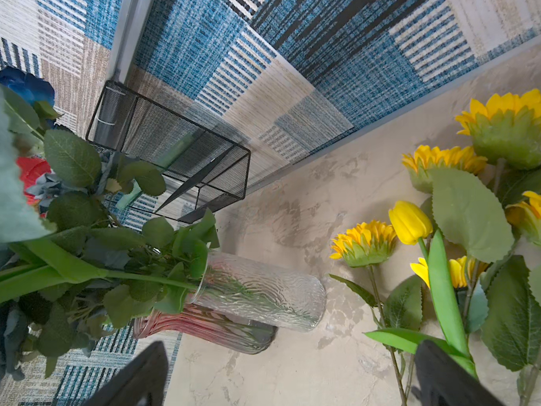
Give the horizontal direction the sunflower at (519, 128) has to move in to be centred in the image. Left
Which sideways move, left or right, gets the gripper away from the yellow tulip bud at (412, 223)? Left
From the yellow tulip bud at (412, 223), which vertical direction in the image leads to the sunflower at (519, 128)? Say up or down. Up
